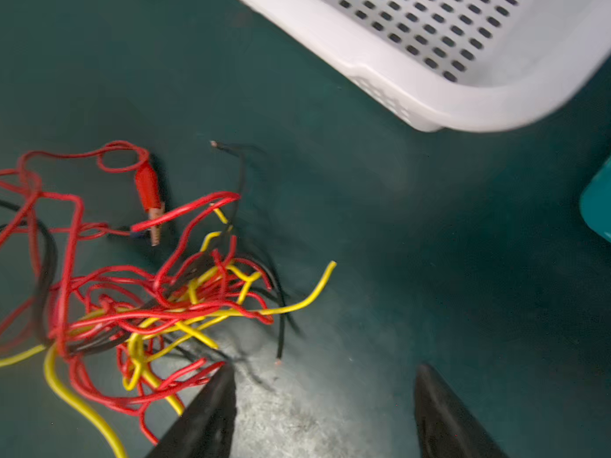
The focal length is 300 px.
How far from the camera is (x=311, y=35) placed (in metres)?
0.114

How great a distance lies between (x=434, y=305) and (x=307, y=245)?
8.9cm

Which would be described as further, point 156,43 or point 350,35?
point 156,43

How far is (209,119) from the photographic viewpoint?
0.767 feet

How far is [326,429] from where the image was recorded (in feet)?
0.626

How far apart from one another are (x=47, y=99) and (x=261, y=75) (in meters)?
0.198

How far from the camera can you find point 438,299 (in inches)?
7.30

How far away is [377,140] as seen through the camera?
0.671ft

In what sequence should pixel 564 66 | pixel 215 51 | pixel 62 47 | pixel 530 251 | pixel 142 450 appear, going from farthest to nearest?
pixel 62 47 → pixel 215 51 → pixel 142 450 → pixel 530 251 → pixel 564 66

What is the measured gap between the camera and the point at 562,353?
16.8 centimetres

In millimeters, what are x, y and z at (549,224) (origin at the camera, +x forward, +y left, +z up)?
(177, -152, 3)

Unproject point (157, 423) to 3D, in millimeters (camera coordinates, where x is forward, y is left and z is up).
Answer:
(214, 100, -123)

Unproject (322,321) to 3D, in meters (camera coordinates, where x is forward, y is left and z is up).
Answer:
(0.199, -0.012, -0.056)

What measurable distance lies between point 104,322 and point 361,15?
0.255 meters

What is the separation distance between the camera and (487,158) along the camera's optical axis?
188mm

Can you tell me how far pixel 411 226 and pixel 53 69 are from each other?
1.099 ft

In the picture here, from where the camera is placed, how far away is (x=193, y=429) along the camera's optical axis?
7.3cm

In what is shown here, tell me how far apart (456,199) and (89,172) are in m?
0.284

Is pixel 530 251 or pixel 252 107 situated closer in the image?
pixel 530 251

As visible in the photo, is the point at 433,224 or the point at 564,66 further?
the point at 433,224

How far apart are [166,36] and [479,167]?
26.8cm

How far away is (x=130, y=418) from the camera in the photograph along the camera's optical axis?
21.8 cm

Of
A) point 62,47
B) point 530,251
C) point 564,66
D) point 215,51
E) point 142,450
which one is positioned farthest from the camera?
point 62,47
